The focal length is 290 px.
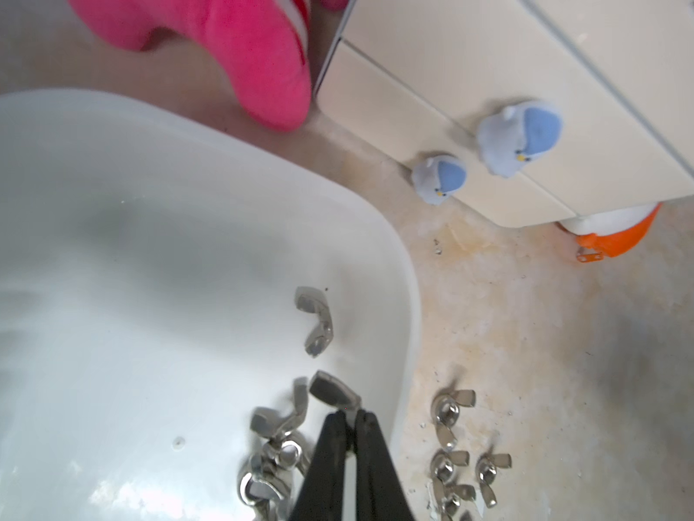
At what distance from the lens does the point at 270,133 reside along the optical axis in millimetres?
170

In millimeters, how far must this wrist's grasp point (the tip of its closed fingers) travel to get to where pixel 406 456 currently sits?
26

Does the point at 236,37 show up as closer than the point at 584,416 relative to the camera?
Yes

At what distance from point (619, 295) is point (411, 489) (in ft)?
1.079

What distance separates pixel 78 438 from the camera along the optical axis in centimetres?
13.3

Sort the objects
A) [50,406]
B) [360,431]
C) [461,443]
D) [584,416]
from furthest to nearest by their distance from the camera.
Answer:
[584,416] > [461,443] > [50,406] > [360,431]

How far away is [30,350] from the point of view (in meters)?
0.130

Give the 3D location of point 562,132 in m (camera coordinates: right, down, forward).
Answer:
(0.098, -0.055, 0.128)

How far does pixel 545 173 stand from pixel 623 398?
10.05 inches

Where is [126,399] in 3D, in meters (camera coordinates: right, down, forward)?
(-0.103, 0.061, 0.140)

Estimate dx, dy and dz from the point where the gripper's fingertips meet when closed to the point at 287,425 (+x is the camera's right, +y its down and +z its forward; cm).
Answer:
(-3.7, 3.6, 6.9)

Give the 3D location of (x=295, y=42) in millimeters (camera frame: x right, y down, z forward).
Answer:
(-22, -86, 124)

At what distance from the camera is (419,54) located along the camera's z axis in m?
0.119

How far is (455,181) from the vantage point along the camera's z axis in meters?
0.166

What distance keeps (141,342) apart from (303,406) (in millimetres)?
88

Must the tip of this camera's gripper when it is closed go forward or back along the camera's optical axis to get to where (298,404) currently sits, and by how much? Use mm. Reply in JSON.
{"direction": "forward", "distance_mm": 72}

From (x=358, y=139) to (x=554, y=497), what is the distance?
305 mm

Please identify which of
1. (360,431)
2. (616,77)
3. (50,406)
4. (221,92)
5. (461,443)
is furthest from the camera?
(461,443)

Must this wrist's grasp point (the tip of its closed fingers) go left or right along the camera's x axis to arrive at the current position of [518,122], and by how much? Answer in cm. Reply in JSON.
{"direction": "right", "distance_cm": 6.5}

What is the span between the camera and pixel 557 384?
23.8cm

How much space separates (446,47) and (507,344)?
7.74 inches

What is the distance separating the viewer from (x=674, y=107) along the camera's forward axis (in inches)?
4.06

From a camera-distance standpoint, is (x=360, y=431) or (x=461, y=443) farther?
(x=461, y=443)

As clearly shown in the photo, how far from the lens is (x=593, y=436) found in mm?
250

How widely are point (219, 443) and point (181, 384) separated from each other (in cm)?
3.5

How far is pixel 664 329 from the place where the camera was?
298 millimetres

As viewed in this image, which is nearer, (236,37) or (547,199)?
(236,37)
